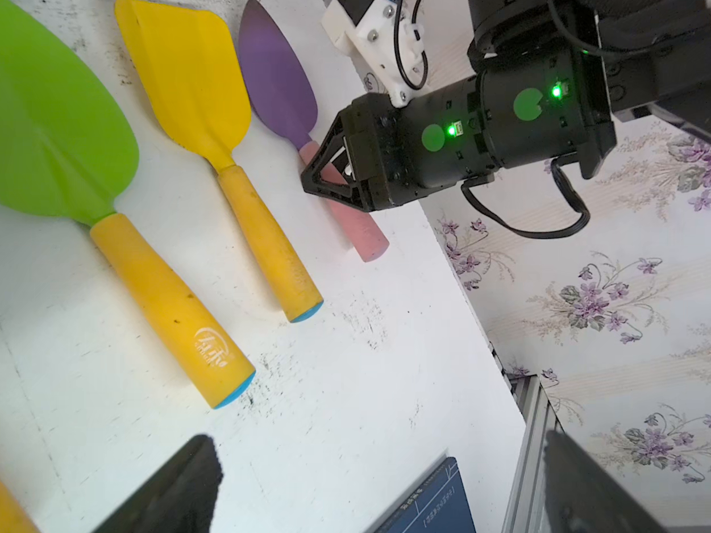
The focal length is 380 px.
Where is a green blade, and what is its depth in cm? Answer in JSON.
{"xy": [29, 119], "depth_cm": 17.9}
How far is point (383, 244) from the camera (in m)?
0.301
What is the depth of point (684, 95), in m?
0.157
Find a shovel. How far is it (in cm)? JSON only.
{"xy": [177, 41], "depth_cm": 24.4}
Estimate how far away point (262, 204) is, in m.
0.255
